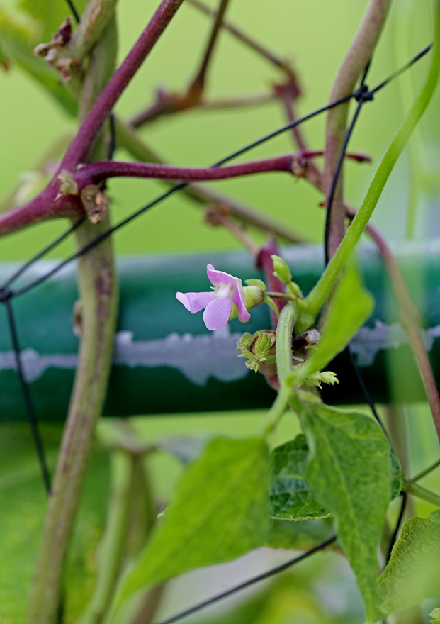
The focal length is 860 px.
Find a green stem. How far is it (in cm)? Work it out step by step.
Position in the image: (283, 364)
Edges: (273, 430), (290, 303)
Size in pixels = sqrt((290 - 273)**2 + (430 - 303)**2) = 128 px
Real size ~ 2.7 cm
Distance = focal length * real size / size in pixels = 860 * 2.7 / 128 = 18.1 cm
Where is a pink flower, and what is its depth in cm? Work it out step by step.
Position in the image: (218, 300)
Edges: (180, 301), (244, 298)
Size in pixels = sqrt((244 - 180)**2 + (301 - 298)**2) = 64 px
Real size ~ 1.5 cm
Distance = focal length * real size / size in pixels = 860 * 1.5 / 64 = 20.2 cm
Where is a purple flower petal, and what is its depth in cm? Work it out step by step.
Position in the image: (234, 291)
Edges: (211, 264), (250, 317)
Size in pixels = sqrt((250 - 211)**2 + (317 - 264)**2) = 66 px
Real size ~ 1.5 cm
Distance = focal length * real size / size in pixels = 860 * 1.5 / 66 = 19.5 cm
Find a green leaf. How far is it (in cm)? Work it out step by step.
Position in the image: (208, 515)
Edges: (117, 607), (266, 448)
Size in pixels = sqrt((266 - 117)**2 + (607 - 448)**2) = 218 px
Real size ~ 4.0 cm
Distance = focal length * real size / size in pixels = 860 * 4.0 / 218 = 15.8 cm
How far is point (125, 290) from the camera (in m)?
0.303
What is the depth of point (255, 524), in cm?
16.2
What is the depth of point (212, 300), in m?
0.199
